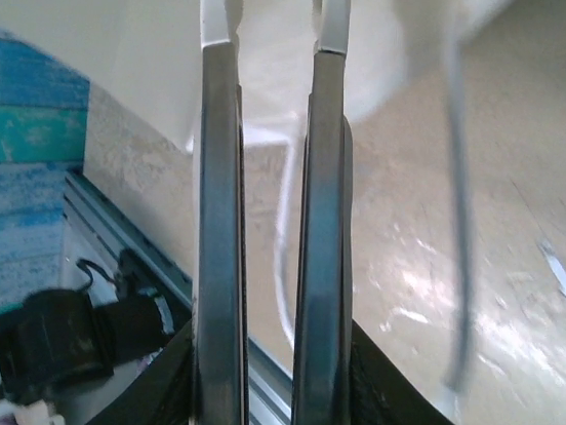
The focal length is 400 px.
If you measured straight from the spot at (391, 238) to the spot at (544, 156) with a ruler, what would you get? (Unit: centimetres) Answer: 8.5
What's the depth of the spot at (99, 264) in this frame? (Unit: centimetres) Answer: 52.6
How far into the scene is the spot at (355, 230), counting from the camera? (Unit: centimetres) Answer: 24.8
